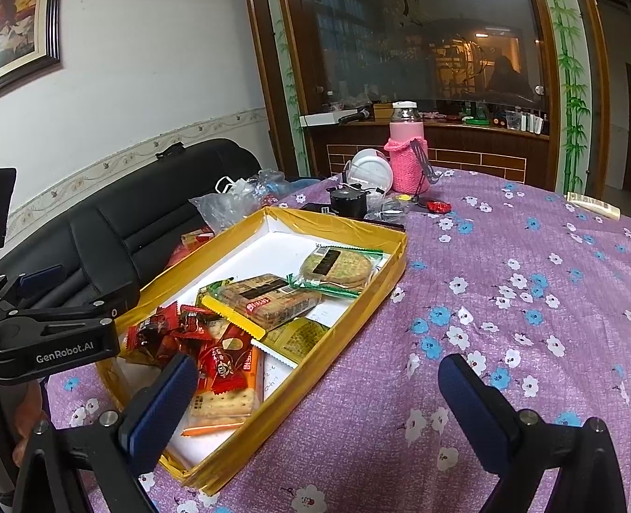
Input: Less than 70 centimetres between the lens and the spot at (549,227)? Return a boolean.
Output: true
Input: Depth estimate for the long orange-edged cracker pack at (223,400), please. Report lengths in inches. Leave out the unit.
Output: 7.5
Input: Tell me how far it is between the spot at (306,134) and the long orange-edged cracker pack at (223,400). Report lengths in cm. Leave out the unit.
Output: 149.3
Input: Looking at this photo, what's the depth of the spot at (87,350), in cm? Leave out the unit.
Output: 10.4
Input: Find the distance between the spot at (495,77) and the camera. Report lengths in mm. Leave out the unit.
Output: 915
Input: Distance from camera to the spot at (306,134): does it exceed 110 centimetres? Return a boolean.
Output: true
